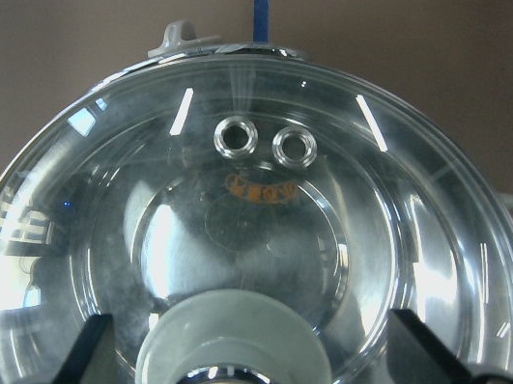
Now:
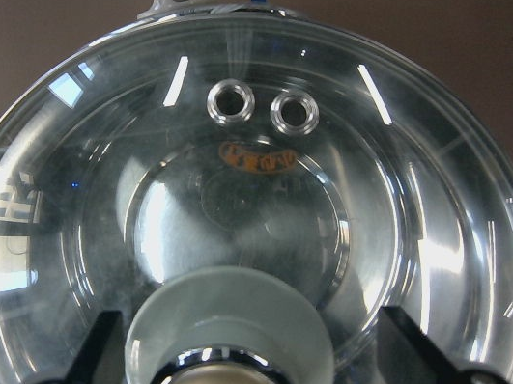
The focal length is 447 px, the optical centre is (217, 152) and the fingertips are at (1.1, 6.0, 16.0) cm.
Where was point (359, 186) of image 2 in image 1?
[358, 212]
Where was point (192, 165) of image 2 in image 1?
[197, 189]
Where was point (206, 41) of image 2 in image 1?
[213, 79]
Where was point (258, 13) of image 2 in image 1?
[260, 54]
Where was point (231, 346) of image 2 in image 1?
[236, 365]
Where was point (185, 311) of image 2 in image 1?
[192, 332]
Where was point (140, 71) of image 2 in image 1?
[151, 106]
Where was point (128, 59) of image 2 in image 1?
[140, 95]
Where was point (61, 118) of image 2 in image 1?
[77, 148]
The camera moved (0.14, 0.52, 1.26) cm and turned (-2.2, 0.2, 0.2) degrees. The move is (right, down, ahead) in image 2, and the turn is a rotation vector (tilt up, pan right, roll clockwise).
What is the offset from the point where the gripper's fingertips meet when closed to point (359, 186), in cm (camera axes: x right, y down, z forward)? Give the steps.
Same point in image 1: (358, 212)
Lens distortion: small
With the camera's turn undone = (358, 212) rotated by (2.2, -0.2, -0.2) degrees = (356, 194)
Disparity in y = 194 - 186 = 8 px, too small to triangulate
Depth by eye: about 23.8 cm
Right of the camera = (x - centre x) * depth / focal length = (359 - 217) * 23.8 / 447 = 7.6 cm
Down from the camera = (y - centre y) * depth / focal length = (186 - 152) * 23.8 / 447 = 1.8 cm
Offset = (right, down, depth) - fingertips = (7.6, 1.8, 23.8) - (1.1, 6.0, 16.0) = (6.5, -4.2, 7.8) cm
Would the fingertips close on that exact spot? no
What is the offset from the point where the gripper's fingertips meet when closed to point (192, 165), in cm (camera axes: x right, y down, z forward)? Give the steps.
Same point in image 1: (197, 189)
Lens distortion: small
With the camera's turn undone = (197, 189) rotated by (2.2, -0.2, -0.2) degrees = (196, 172)
Disparity in y = 172 - 165 = 7 px, too small to triangulate
Depth by eye: about 25.6 cm
Right of the camera = (x - centre x) * depth / focal length = (192 - 217) * 25.6 / 447 = -1.4 cm
Down from the camera = (y - centre y) * depth / focal length = (165 - 152) * 25.6 / 447 = 0.7 cm
Offset = (right, down, depth) - fingertips = (-1.4, 0.7, 25.6) - (1.1, 6.0, 16.0) = (-2.5, -5.3, 9.6) cm
Would the fingertips close on that exact spot? no
